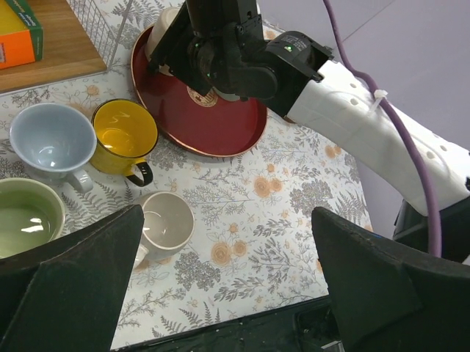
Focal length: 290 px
Query: Looking at this photo, which direction (right or left) should the gripper shift to avoid the mug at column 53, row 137?
Result: Right.
Query: In the picture, is the yellow cup further left or further right than the mug?
Result: Right.
